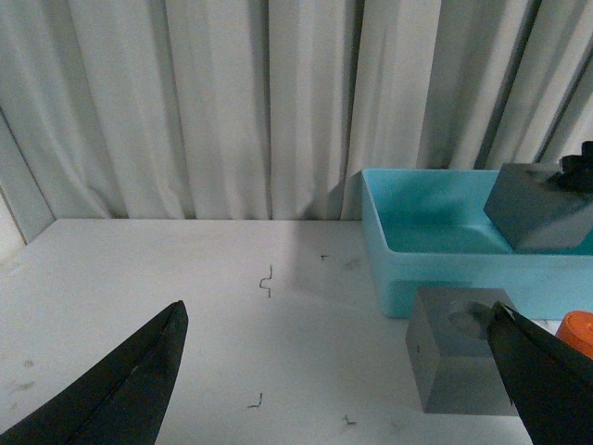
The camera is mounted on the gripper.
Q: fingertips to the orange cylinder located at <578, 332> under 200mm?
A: no
